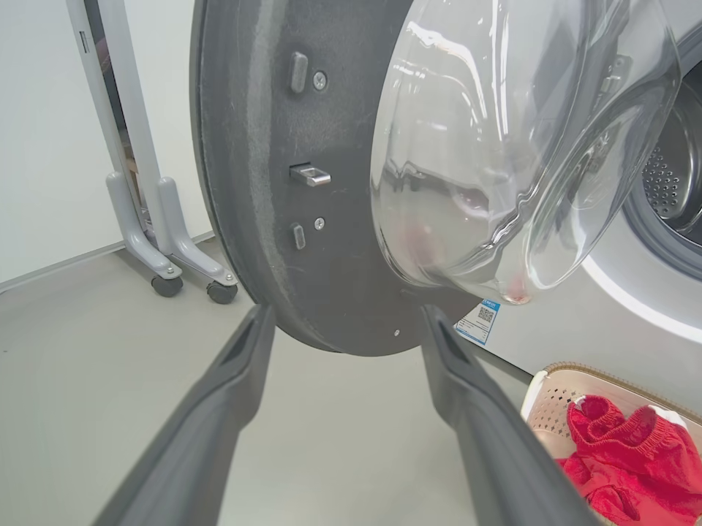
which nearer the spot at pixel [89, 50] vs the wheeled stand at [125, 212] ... spot at pixel [89, 50]
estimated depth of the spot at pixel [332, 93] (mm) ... 160
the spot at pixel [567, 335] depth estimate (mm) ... 550
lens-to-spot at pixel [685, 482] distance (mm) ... 391
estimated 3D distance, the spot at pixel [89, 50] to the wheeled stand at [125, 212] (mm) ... 327
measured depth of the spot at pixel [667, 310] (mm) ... 457
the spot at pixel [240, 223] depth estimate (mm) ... 174
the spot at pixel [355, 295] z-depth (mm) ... 248
